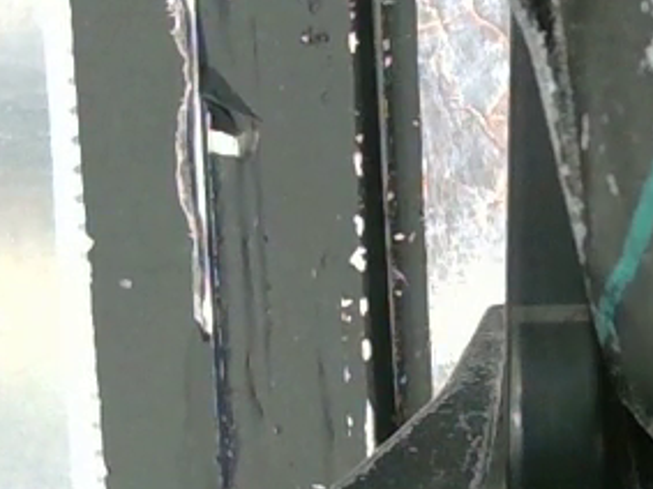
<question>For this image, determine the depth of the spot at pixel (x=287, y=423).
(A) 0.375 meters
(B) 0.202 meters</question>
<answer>A</answer>
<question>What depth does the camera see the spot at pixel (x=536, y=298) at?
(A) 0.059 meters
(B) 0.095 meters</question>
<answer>B</answer>
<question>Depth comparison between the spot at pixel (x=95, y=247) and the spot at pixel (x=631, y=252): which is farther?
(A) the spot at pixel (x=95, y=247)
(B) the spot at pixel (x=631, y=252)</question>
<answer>A</answer>
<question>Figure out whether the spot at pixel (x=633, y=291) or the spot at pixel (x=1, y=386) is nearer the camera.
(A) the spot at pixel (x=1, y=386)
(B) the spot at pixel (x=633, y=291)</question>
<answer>B</answer>
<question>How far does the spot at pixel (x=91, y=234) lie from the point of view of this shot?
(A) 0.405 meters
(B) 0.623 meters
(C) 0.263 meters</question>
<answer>A</answer>
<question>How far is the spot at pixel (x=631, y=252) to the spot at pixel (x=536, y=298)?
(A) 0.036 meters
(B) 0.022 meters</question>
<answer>A</answer>
